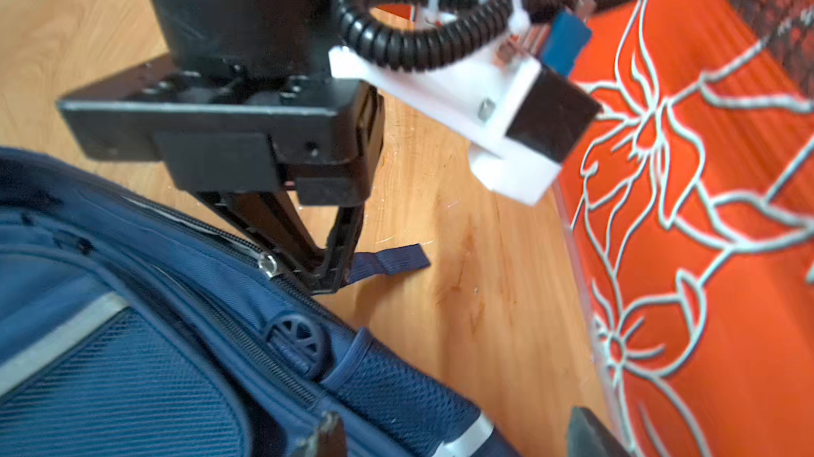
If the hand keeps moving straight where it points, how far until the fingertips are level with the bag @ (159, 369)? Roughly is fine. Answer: 3 in more.
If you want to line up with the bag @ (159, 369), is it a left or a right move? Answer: I'd say left.
